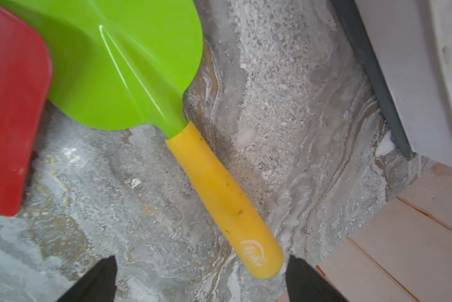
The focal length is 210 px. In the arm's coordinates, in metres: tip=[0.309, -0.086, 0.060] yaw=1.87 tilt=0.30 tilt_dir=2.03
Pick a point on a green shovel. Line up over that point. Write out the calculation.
Green shovel: pixel (109, 44)
Spot straight below the gripper: (182, 201)
Error right in the image: about -0.030 m
Error up in the image: about 0.087 m
Image right, in the arm's axes = (cos(yaw), sin(yaw)) = (cos(1.87), sin(1.87)) = (-0.295, 0.956)
Image up, in the arm's axes = (-sin(yaw), cos(yaw)) = (-0.956, -0.295)
Move = error right * image right + error up * image up = -0.030 * (-0.295, 0.956) + 0.087 * (-0.956, -0.295) = (-0.074, -0.054) m
Target = tip + move = (0.309, -0.086) + (-0.074, -0.054) = (0.235, -0.140) m
Distance to move = sqrt((-0.074)^2 + (-0.054)^2) = 0.092 m
Lined up before the move (within 0.02 m)? 0.092 >= 0.02, so no
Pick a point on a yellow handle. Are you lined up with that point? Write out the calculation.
Yellow handle: pixel (224, 199)
Spot straight below the gripper: (182, 201)
Error right in the image: about 0.017 m
Error up in the image: about 0.016 m
Image right, in the arm's axes = (cos(yaw), sin(yaw)) = (cos(1.87), sin(1.87)) = (-0.295, 0.956)
Image up, in the arm's axes = (-sin(yaw), cos(yaw)) = (-0.956, -0.295)
Move = error right * image right + error up * image up = 0.017 * (-0.295, 0.956) + 0.016 * (-0.956, -0.295) = (-0.020, 0.012) m
Target = tip + move = (0.309, -0.086) + (-0.020, 0.012) = (0.289, -0.074) m
Distance to move = sqrt((-0.020)^2 + 0.012^2) = 0.023 m
Lined up (within 0.02 m)? 0.023 >= 0.02, so no
